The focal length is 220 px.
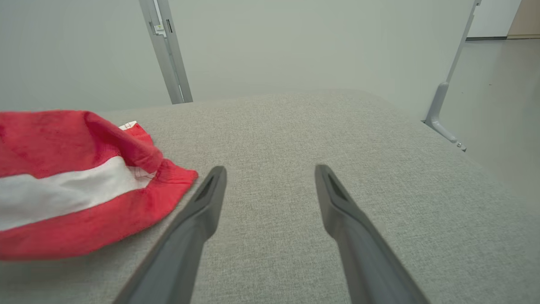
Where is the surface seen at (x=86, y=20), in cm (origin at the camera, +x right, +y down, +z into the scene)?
(-47.2, -33.9, 53.5)

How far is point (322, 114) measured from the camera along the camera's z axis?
0.37 meters

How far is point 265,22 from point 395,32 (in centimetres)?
39.2

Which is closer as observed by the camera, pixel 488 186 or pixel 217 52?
pixel 488 186

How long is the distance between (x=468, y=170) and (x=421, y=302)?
0.29 meters

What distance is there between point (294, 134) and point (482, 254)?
0.23 m

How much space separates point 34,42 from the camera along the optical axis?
1.774ft

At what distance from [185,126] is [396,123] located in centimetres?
33.0

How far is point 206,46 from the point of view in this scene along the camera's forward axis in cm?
62.1

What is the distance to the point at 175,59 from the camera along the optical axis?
0.63 meters

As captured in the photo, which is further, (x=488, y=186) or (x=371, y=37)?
(x=371, y=37)

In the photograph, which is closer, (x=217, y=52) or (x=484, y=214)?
(x=484, y=214)

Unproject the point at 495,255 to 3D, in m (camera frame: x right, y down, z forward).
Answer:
(0.187, 0.086, 0.180)

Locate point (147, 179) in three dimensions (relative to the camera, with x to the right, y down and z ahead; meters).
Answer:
(-0.129, 0.029, 0.229)

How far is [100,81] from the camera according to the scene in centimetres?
62.7

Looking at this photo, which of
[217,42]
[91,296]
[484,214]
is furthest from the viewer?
[217,42]

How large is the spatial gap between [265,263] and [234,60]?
60.7 centimetres

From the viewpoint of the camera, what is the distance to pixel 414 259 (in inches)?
7.08

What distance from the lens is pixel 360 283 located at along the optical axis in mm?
64

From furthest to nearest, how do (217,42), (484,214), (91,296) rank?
1. (217,42)
2. (484,214)
3. (91,296)

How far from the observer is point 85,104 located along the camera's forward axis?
2.156 ft

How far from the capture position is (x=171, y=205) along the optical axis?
0.21 meters

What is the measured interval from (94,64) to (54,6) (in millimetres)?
156
